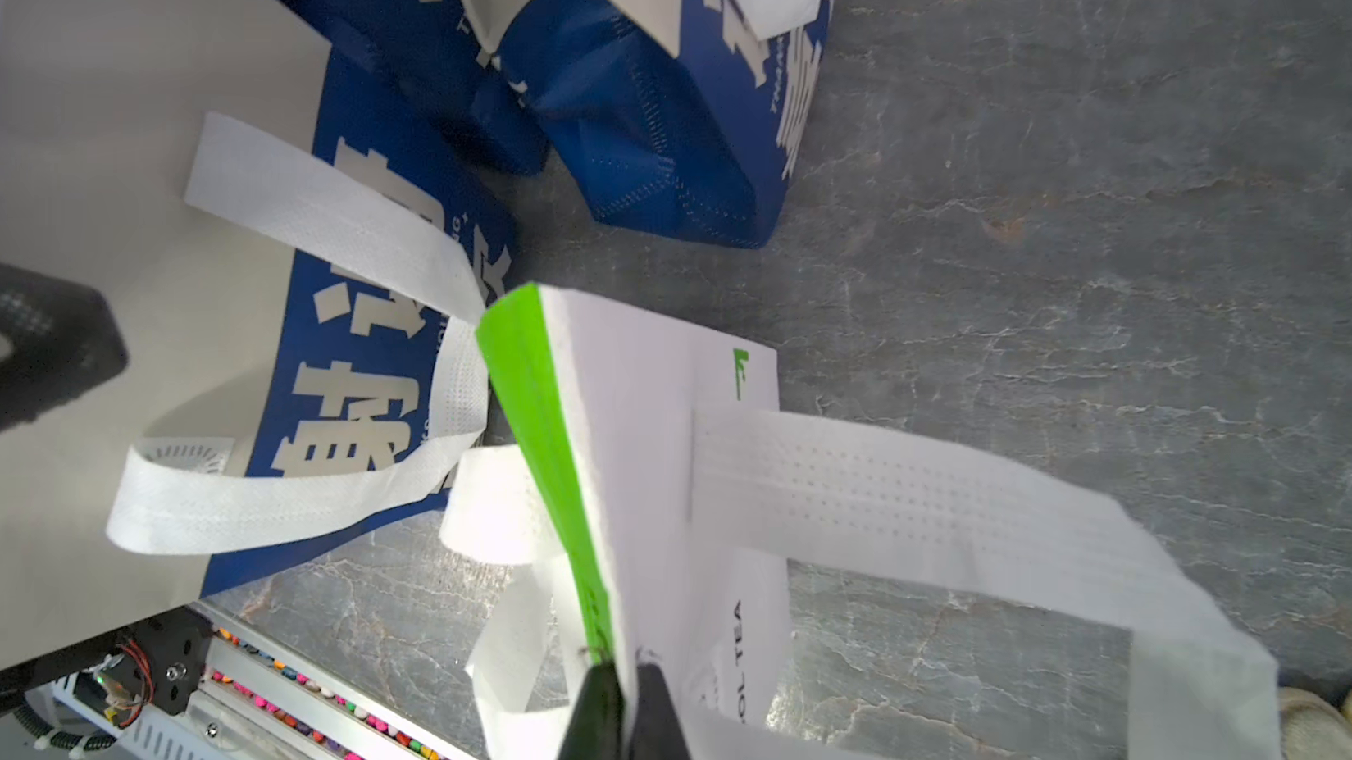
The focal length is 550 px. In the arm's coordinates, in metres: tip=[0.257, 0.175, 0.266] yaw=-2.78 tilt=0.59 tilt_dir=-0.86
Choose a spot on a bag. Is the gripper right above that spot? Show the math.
Bag: pixel (652, 15)
Going straight down, the gripper lands at: (712, 516)
Gap right in the image ≈ -0.003 m
Gap up in the image ≈ 0.157 m
Image right, in the arm's axes = (cos(yaw), sin(yaw)) = (cos(-2.78), sin(-2.78)) = (-0.935, -0.354)
Image up, in the arm's axes = (-sin(yaw), cos(yaw)) = (0.354, -0.935)
Move = gap right × image right + gap up × image up = -0.003 × (-0.935, -0.354) + 0.157 × (0.354, -0.935) = (0.058, -0.146) m
New position = tip + move = (0.257, 0.175) + (0.058, -0.146) = (0.315, 0.029) m
Distance to move = √(0.058² + (-0.146)²) = 0.157 m
Lined up (within 0.02 m)? 0.157 ≥ 0.02, so no
